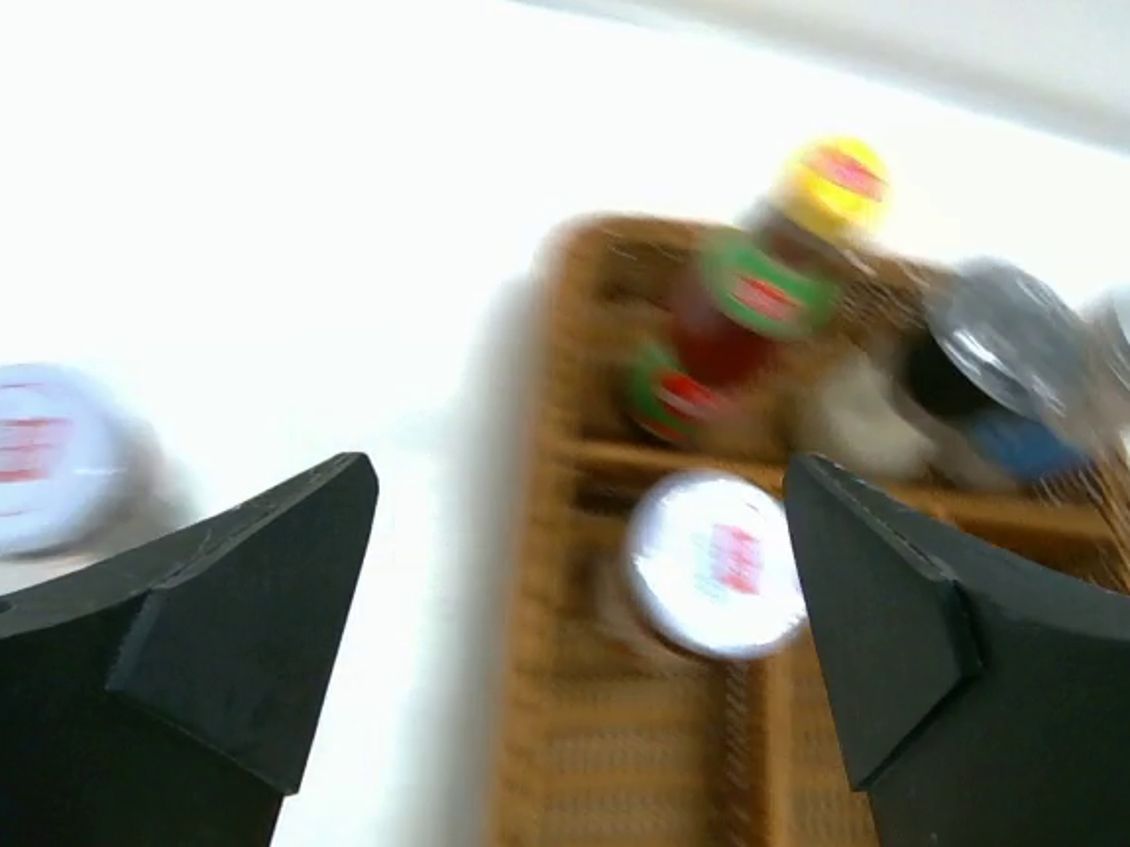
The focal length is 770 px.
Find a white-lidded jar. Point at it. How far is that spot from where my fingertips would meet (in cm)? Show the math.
Where the fingertips would meet: pixel (576, 471), depth ≈ 14.9 cm
White-lidded jar: pixel (700, 586), depth ≈ 25.8 cm
Forward = object depth - fingertip depth = 25.8 - 14.9 = 10.9 cm
Right of the fingertips ≈ 3.8 cm
Down from the fingertips ≈ 5.1 cm
Distance = sqrt(forward^2 + right^2 + down^2) = sqrt(10.9^2 + 3.8^2 + 5.1^2) = 12.6 cm
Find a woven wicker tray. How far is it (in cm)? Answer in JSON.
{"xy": [618, 753], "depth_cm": 31.9}
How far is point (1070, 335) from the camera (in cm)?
28.8
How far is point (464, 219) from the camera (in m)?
0.418
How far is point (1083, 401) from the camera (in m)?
0.298
